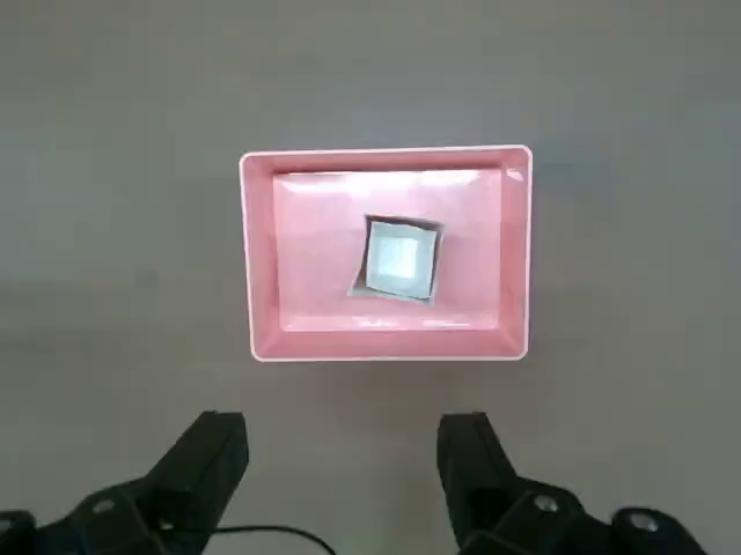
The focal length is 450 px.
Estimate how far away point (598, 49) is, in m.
0.55
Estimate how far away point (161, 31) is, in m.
0.57
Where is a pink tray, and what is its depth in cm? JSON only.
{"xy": [307, 201], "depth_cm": 59.7}
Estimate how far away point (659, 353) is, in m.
0.60
